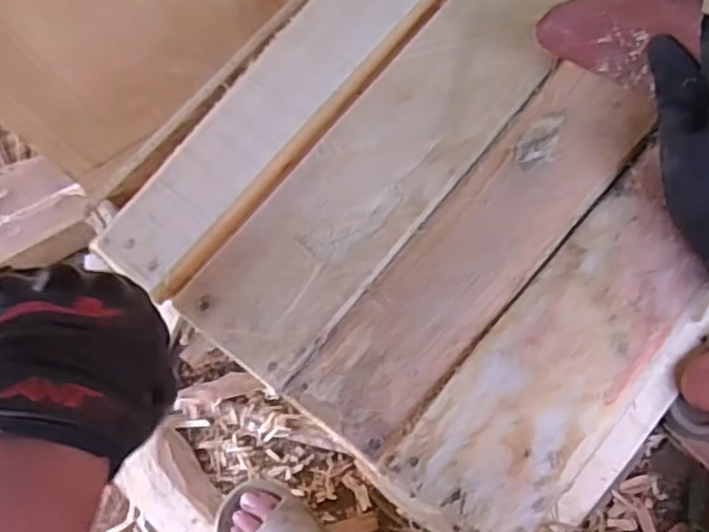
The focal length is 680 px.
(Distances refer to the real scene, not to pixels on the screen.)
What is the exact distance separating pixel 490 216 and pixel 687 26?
0.148 m

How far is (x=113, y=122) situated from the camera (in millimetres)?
863

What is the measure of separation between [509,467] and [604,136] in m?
0.215

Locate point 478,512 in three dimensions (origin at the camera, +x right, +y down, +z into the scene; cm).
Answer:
(6.6, 13.1, 34.0)

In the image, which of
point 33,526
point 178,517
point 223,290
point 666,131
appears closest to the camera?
point 33,526

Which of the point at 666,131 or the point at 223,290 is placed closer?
the point at 666,131

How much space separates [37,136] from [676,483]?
0.803 meters

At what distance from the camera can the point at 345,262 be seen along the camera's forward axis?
44.3cm

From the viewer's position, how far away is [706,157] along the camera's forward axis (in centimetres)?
34.4

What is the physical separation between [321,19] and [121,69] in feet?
1.165

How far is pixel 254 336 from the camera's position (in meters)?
0.440

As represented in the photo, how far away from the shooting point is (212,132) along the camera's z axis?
51.7cm

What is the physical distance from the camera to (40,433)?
0.264 meters

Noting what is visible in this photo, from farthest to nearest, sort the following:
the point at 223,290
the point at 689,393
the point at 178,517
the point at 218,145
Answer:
the point at 178,517 → the point at 689,393 → the point at 218,145 → the point at 223,290

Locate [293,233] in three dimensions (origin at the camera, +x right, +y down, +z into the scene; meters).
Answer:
(-0.036, -0.018, 0.455)

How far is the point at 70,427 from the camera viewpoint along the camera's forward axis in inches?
10.58

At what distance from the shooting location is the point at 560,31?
41.1cm

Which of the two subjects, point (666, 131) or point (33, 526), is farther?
point (666, 131)

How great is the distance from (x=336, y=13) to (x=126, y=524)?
25.76 inches

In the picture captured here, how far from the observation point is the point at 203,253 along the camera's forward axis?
47.5cm

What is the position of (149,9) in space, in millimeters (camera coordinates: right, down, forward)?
(-195, -248, 750)

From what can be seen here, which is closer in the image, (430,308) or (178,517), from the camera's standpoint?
(430,308)

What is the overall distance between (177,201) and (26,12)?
12.24 inches
